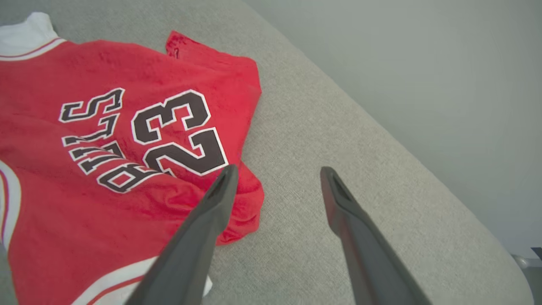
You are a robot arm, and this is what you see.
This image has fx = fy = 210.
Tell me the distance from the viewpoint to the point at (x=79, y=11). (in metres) about 0.274 m
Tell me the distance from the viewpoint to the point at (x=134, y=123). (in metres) about 0.221 m
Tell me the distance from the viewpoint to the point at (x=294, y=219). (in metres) about 0.236 m
